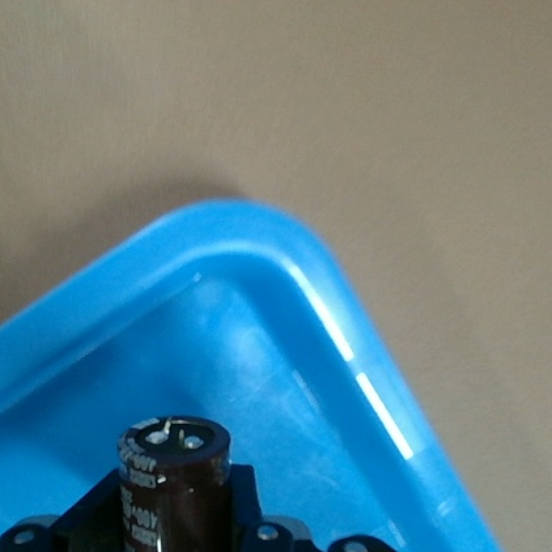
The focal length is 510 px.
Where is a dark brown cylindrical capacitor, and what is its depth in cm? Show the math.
Pixel: (174, 457)
Edges: (123, 518), (229, 516)
Span in pixels = sqrt((229 - 123)^2 + (518 - 516)^2) = 106 px
Actual span: about 2.7 cm
Depth = focal length * actual span / span in pixels = 510 * 2.7 / 106 = 13.0 cm
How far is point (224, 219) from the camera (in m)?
0.134
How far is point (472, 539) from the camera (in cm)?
16.9
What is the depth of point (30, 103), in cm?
15.1
